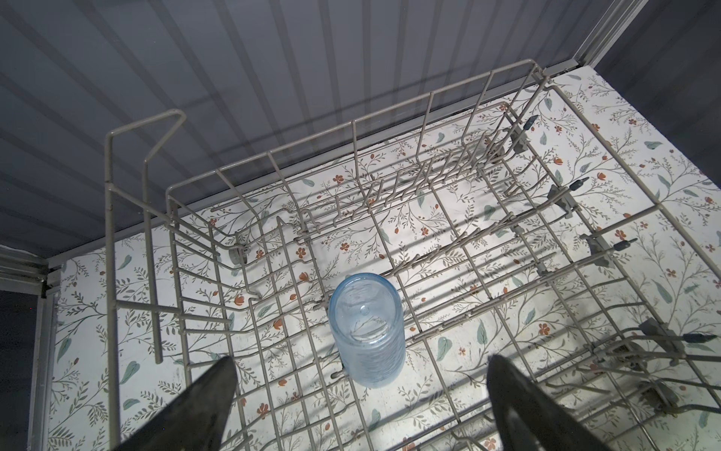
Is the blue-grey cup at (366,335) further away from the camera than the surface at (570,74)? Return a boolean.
false
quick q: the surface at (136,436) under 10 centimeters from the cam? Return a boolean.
true
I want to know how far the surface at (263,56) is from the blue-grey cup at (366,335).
The estimated distance from the blue-grey cup at (366,335) to the surface at (263,56) is 34.5 centimeters.
